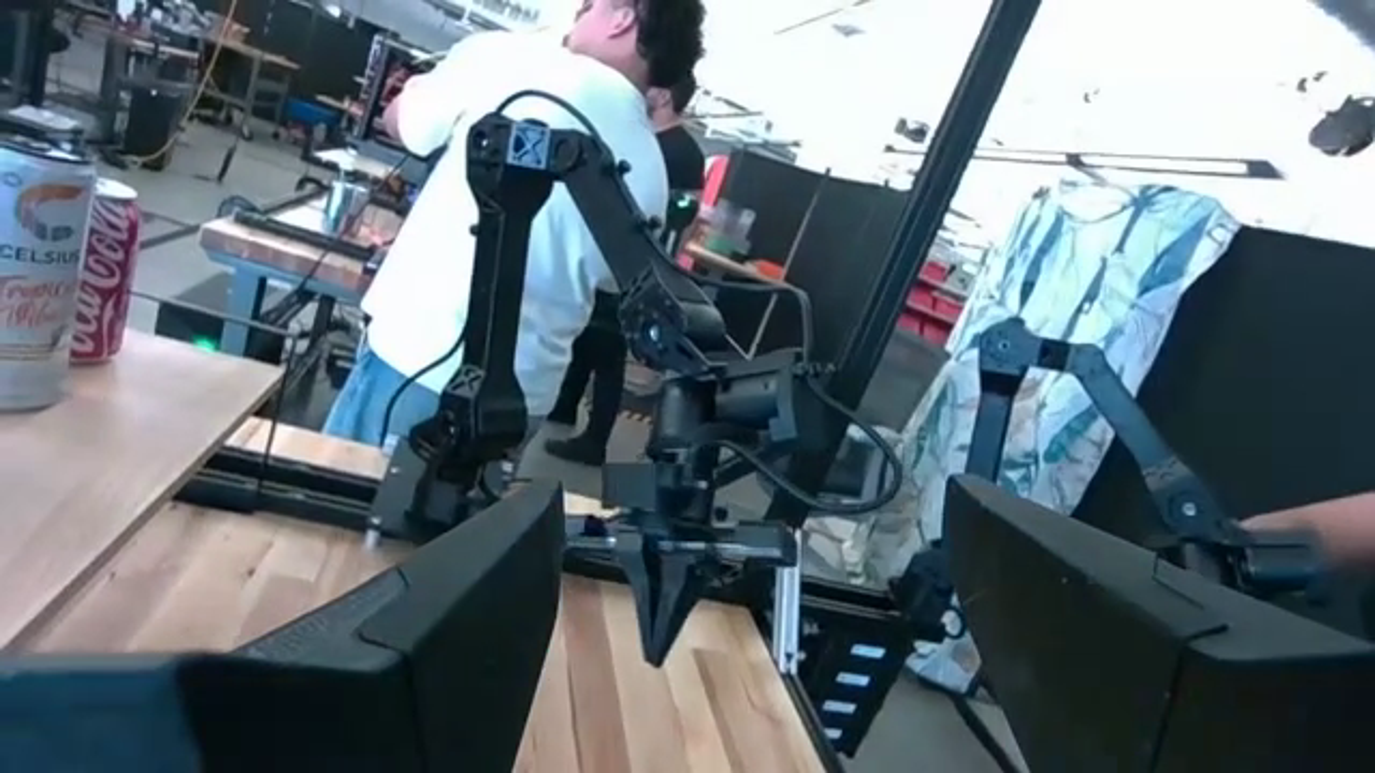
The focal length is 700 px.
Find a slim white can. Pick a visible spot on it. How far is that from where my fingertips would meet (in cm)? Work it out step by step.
Where the fingertips would meet: at (756, 514), depth: about 11.0 cm
Slim white can: at (46, 172), depth: about 36.8 cm
Forward = object depth - fingertip depth = 36.8 - 11.0 = 25.8 cm
Right of the fingertips: about -35.5 cm
Down from the fingertips: about -13.7 cm
Total distance = sqrt(forward^2 + right^2 + down^2) = sqrt(25.8^2 + (-35.5)^2 + (-13.7)^2) = 46.0 cm
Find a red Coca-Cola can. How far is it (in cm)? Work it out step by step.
Pixel: (112, 237)
Edges: (93, 362), (122, 182)
Size in pixels = sqrt((122 - 93)^2 + (362 - 182)^2) = 182 px
Real size: about 12.8 cm
Depth = focal length * real size / size in pixels = 700 * 12.8 / 182 = 49.2 cm
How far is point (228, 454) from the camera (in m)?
0.682
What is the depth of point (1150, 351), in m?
2.078
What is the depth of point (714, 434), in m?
0.518
